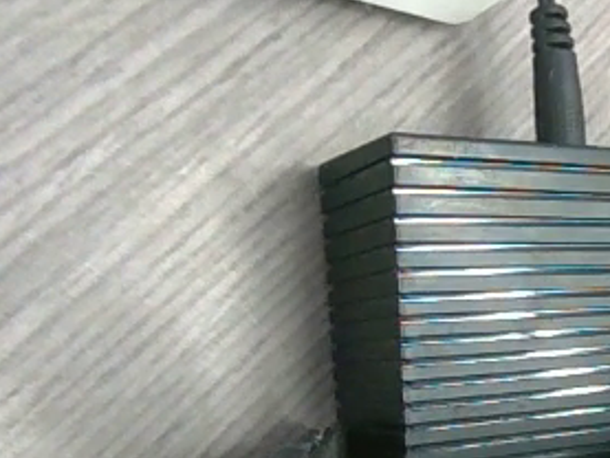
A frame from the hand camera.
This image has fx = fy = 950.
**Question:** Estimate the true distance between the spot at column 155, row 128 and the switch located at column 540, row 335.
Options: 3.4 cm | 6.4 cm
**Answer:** 6.4 cm

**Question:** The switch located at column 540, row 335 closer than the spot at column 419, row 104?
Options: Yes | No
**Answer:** Yes

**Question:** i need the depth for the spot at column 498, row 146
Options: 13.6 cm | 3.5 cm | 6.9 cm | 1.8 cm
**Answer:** 13.6 cm

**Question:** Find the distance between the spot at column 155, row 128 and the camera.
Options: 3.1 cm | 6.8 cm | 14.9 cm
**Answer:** 14.9 cm

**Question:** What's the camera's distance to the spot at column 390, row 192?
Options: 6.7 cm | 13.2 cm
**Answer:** 13.2 cm

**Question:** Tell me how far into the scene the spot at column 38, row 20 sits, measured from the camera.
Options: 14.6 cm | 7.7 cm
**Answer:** 14.6 cm

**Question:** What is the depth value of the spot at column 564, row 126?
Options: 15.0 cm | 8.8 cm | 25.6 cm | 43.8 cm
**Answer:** 15.0 cm

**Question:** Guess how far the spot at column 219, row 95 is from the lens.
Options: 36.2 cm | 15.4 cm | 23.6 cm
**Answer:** 15.4 cm

